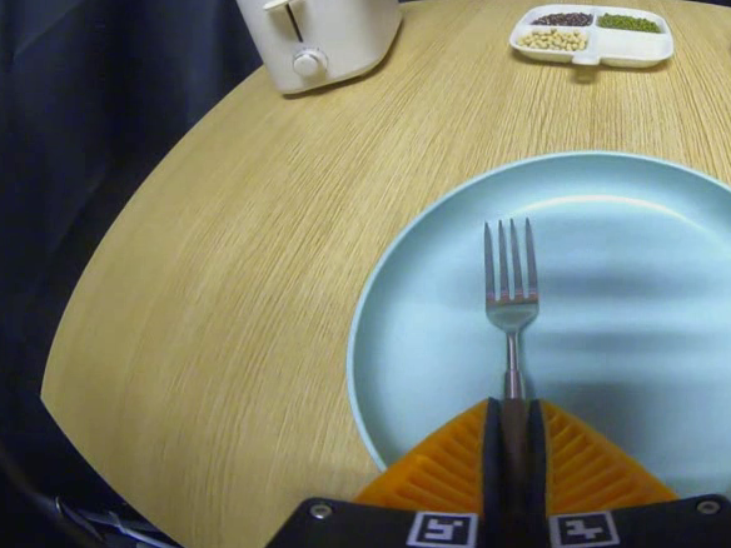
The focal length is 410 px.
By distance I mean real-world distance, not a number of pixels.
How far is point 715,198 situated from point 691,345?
8.7 cm

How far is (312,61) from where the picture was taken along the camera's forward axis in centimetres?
33.8

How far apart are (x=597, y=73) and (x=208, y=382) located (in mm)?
390

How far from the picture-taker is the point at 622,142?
0.211m

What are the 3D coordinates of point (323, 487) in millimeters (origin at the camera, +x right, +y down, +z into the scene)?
(-28, 106, 159)

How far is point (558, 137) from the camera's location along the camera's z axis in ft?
0.759

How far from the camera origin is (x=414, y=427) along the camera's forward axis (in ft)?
0.499

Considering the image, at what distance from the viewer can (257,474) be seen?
17.3 centimetres

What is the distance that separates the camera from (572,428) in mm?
106

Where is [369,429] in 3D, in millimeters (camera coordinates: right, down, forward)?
(-3, 67, 146)

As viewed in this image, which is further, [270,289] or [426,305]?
[270,289]

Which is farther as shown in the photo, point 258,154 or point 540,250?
point 258,154

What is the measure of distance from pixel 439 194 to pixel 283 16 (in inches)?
10.05

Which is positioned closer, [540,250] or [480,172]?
[540,250]

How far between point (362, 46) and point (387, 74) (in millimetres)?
43

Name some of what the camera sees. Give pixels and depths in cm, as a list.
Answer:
- white toaster [318, 15]: 30.1 cm
- white divided tray [596, 36]: 27.6 cm
- fork [512, 297]: 16.8 cm
- plate [707, 297]: 13.1 cm
- wooden table [232, 297]: 24.6 cm

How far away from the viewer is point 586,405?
13.2 cm

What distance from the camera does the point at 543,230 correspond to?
0.601ft
